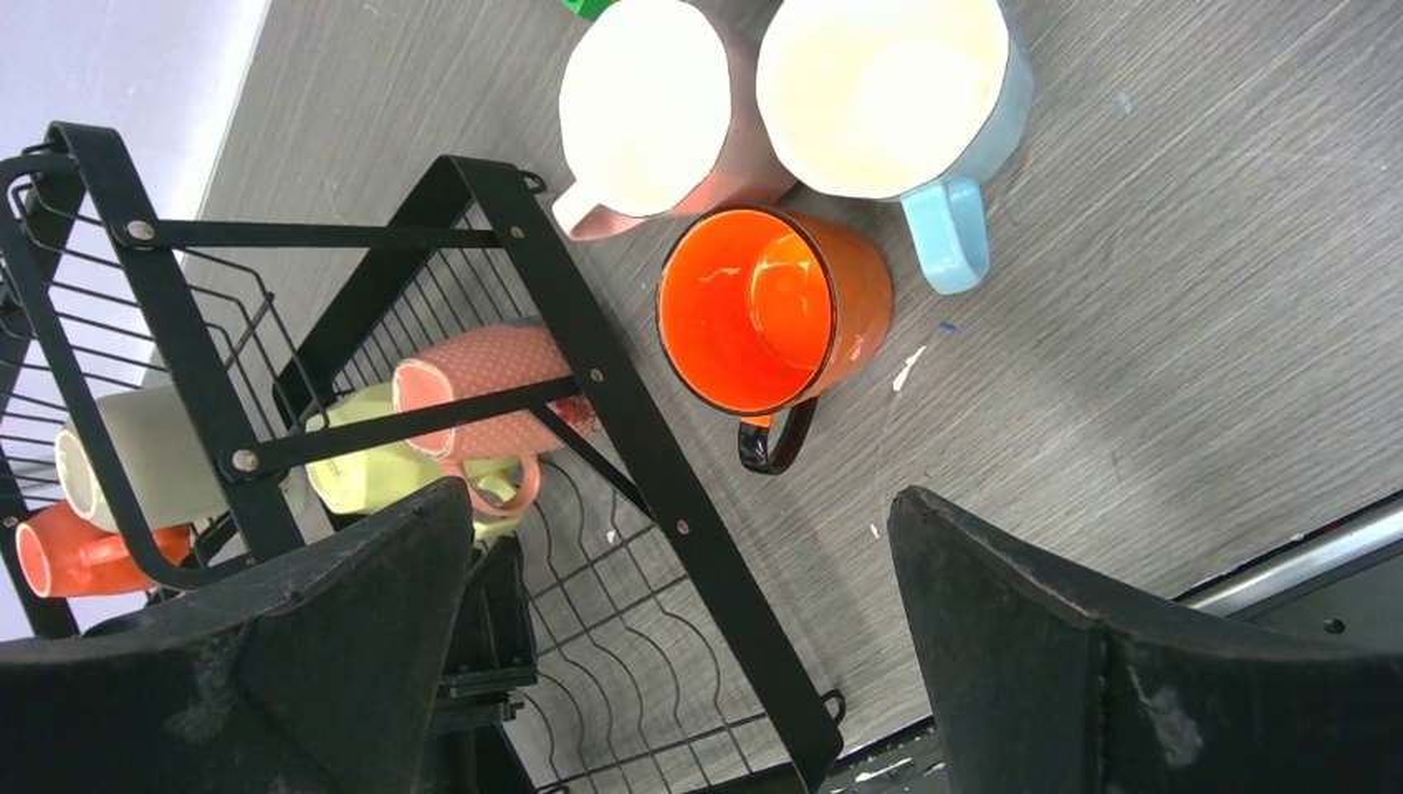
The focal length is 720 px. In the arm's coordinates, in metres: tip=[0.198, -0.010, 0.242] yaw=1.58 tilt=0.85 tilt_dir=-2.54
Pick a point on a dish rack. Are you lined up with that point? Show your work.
Dish rack: at (674, 702)
Where the gripper would land if it went straight down: (949, 360)
Gap right in the image ≈ -0.153 m
Gap up in the image ≈ -0.233 m
Image right, in the arm's axes = (cos(yaw), sin(yaw)) = (cos(1.58), sin(1.58)) = (-0.009, 1.000)
Image up, in the arm's axes = (-sin(yaw), cos(yaw)) = (-1.000, -0.009)
Move = gap right × image right + gap up × image up = -0.153 × (-0.009, 1.000) + (-0.233) × (-1.000, -0.009) = (0.234, -0.151) m
Target = tip + move = (0.198, -0.010) + (0.234, -0.151) = (0.432, -0.161) m
Distance to move = √(0.234² + (-0.151)²) = 0.278 m
Lined up (within 0.02 m)? 0.278 ≥ 0.02, so no
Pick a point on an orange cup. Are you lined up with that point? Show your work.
Orange cup: at (776, 282)
Where the gripper would land if it went straight down: (949, 360)
Gap right in the image ≈ -0.089 m
Gap up in the image ≈ 0.036 m
Image right, in the arm's axes = (cos(yaw), sin(yaw)) = (cos(1.58), sin(1.58)) = (-0.009, 1.000)
Image up, in the arm's axes = (-sin(yaw), cos(yaw)) = (-1.000, -0.009)
Move = gap right × image right + gap up × image up = -0.089 × (-0.009, 1.000) + 0.036 × (-1.000, -0.009) = (-0.035, -0.089) m
Target = tip + move = (0.198, -0.010) + (-0.035, -0.089) = (0.163, -0.099) m
Distance to move = √((-0.035)² + (-0.089)²) = 0.096 m
Lined up (within 0.02 m)? 0.096 ≥ 0.02, so no
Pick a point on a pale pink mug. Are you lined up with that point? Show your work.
Pale pink mug: at (503, 356)
Where the gripper would land if it went straight down: (949, 360)
Gap right in the image ≈ -0.197 m
Gap up in the image ≈ -0.001 m
Image right, in the arm's axes = (cos(yaw), sin(yaw)) = (cos(1.58), sin(1.58)) = (-0.009, 1.000)
Image up, in the arm's axes = (-sin(yaw), cos(yaw)) = (-1.000, -0.009)
Move = gap right × image right + gap up × image up = -0.197 × (-0.009, 1.000) + (-0.001) × (-1.000, -0.009) = (0.003, -0.197) m
Target = tip + move = (0.198, -0.010) + (0.003, -0.197) = (0.201, -0.207) m
Distance to move = √(0.003² + (-0.197)²) = 0.197 m
Lined up (within 0.02 m)? 0.197 ≥ 0.02, so no
